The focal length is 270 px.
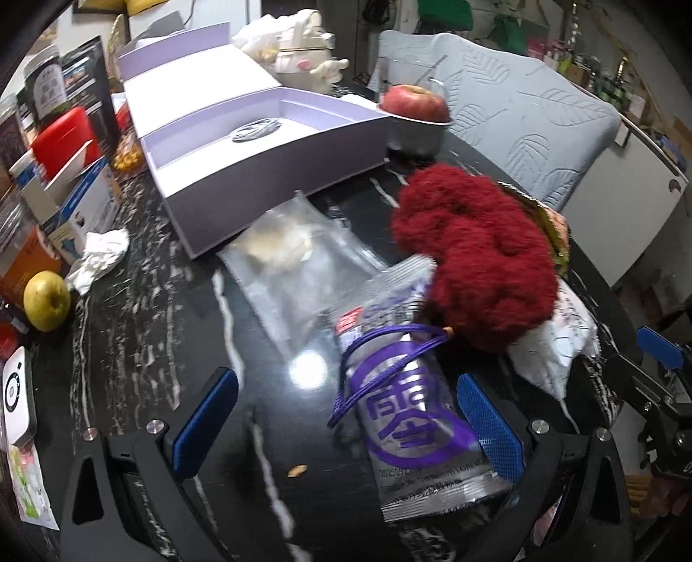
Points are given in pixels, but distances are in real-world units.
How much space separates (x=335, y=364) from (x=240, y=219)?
13.2 centimetres

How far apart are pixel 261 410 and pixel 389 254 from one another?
0.13 m

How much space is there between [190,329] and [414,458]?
14.6 cm

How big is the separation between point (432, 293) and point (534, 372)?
0.268 ft

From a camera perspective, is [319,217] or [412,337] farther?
[319,217]

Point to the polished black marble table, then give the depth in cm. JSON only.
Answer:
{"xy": [143, 328], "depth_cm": 14.6}

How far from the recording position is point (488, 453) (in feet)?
0.23

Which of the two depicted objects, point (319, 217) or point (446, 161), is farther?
point (446, 161)

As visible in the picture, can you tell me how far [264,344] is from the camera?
14.7 cm

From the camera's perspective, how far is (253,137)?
0.973 feet

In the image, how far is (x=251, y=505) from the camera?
3.72 inches

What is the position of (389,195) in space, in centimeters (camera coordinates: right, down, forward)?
(4.2, -8.9, 23.1)

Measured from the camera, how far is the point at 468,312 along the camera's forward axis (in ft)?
0.34

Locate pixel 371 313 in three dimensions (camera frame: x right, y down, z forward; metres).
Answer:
(0.013, 0.010, 0.126)

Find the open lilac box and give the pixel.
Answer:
[268,143]

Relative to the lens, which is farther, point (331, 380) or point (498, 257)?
point (331, 380)

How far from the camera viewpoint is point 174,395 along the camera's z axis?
0.407 feet

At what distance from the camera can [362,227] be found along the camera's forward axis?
204mm

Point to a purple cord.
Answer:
[381,368]

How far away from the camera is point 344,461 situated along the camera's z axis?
0.11 metres
